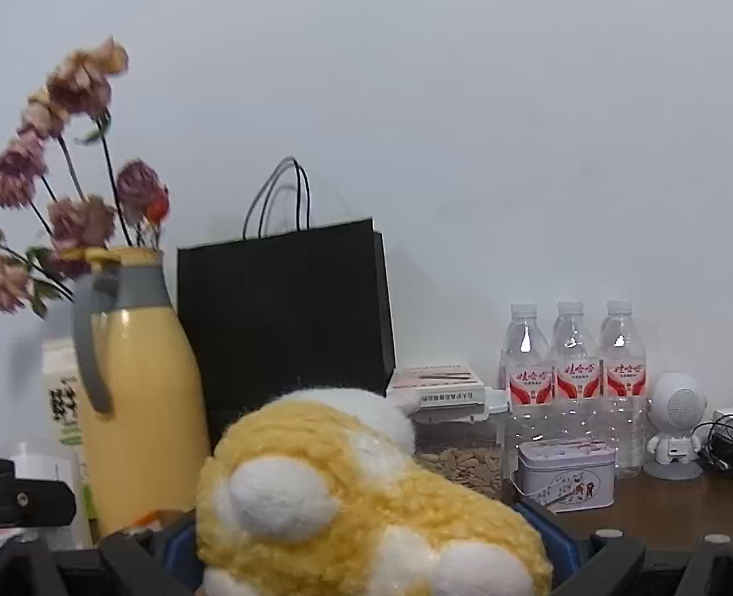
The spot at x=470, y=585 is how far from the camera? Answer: 80 mm
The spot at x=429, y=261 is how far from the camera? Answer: 639 mm
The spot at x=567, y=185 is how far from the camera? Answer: 615 mm
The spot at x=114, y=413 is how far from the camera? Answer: 413 mm
